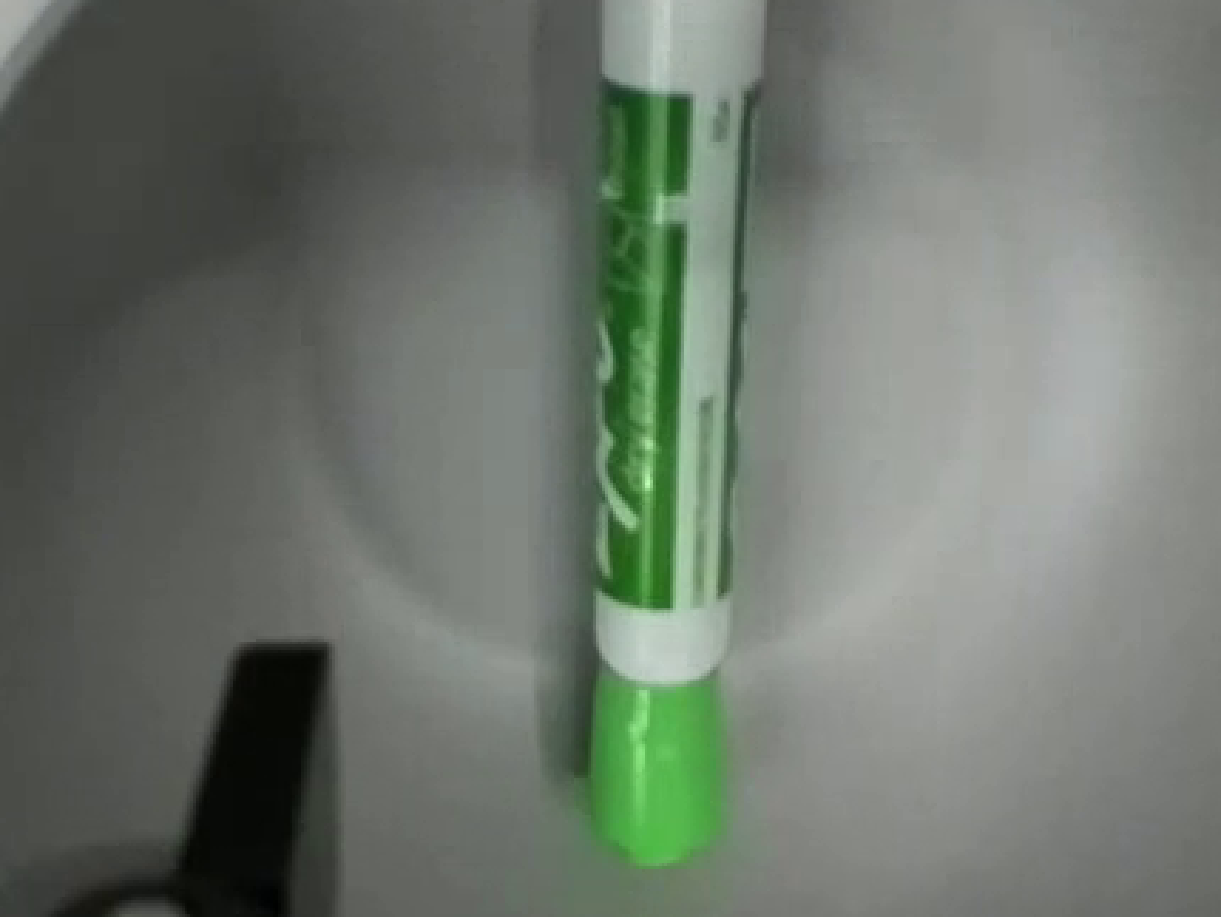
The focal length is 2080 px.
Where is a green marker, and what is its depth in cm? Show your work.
Location: (677, 342)
Edges: (593, 382), (735, 389)
Size in pixels = √((735 − 593)² + (389 − 382)²) = 142 px
Real size ≈ 1.6 cm
Distance = focal length × real size / size in pixels = 2080 × 1.6 / 142 = 23.4 cm
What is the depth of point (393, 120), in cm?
24.5
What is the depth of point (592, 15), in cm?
24.5
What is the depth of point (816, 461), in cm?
27.2
